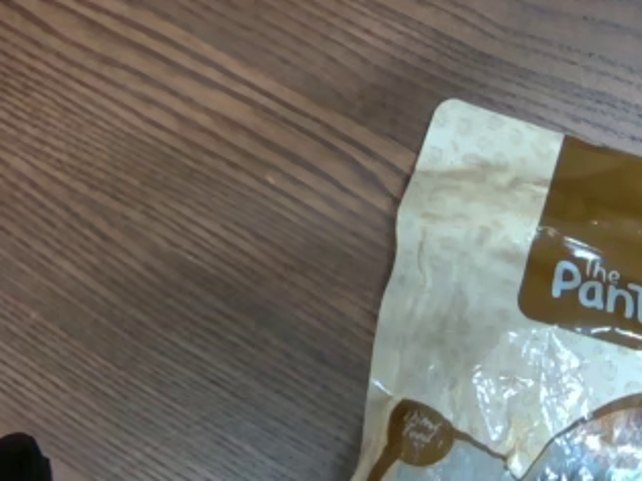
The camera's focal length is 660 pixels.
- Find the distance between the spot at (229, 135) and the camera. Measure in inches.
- 9.4 inches
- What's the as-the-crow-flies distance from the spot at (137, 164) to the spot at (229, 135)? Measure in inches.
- 1.4 inches
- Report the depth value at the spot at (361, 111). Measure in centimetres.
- 22.8 centimetres
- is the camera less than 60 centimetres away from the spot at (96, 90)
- Yes
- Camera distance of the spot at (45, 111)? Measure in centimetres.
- 25.2 centimetres
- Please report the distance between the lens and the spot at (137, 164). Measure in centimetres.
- 24.5 centimetres
